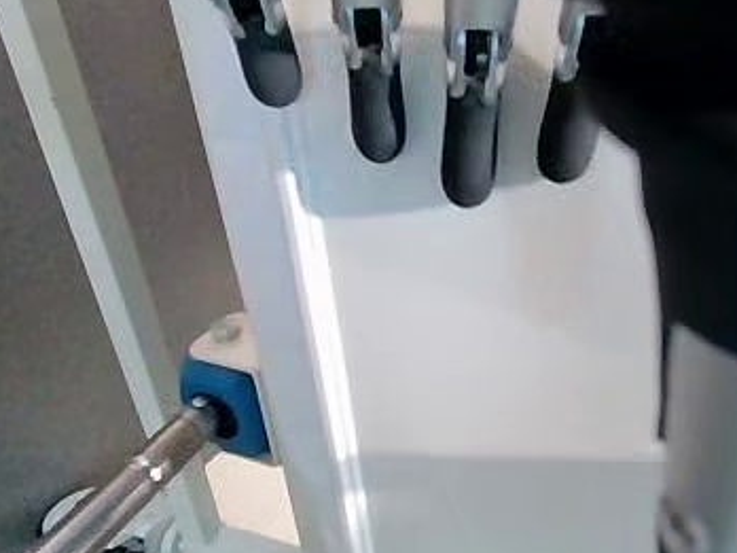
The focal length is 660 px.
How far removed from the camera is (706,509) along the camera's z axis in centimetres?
6.8

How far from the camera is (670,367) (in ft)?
0.22

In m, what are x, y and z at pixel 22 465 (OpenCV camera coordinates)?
(-0.290, 0.161, 0.593)

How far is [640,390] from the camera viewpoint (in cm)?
15.4

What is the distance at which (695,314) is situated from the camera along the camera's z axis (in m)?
0.06

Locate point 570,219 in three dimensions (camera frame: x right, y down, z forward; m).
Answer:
(0.046, -0.013, 0.148)

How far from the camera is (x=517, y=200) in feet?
0.50

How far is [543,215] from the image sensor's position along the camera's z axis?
0.15 metres

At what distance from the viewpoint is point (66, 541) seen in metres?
0.23

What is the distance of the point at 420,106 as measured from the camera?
6.26 inches

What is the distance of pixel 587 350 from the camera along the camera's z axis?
156 millimetres

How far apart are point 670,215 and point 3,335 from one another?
1.990 feet

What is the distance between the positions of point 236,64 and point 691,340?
5.91 inches

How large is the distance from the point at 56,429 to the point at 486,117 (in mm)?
580

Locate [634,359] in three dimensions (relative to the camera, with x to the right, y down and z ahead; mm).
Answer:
(64, 20, 152)
